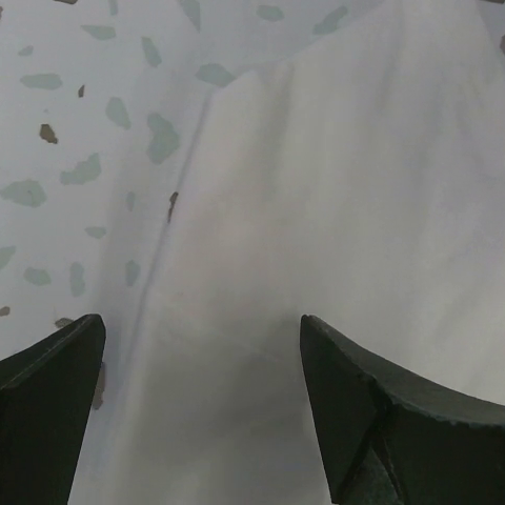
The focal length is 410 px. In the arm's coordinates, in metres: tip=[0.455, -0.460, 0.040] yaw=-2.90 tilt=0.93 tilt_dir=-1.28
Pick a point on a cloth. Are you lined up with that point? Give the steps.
Cloth: pixel (365, 189)
Where the gripper would land, going straight down: (205, 319)
Offset right in the picture ≈ 0.067 m
Offset up in the picture ≈ 0.055 m
Picture right, in the arm's axes = (cos(yaw), sin(yaw)) = (cos(-2.90), sin(-2.90)) = (-0.971, -0.239)
Picture up, in the arm's axes = (-sin(yaw), cos(yaw)) = (0.239, -0.971)
Move = offset right × picture right + offset up × picture up = 0.067 × (-0.971, -0.239) + 0.055 × (0.239, -0.971) = (-0.052, -0.069) m
New position = tip + move = (0.455, -0.460) + (-0.052, -0.069) = (0.403, -0.529) m
Distance to move = √((-0.052)² + (-0.069)²) = 0.086 m
Lined up (within 0.02 m)? 0.086 ≥ 0.02, so no
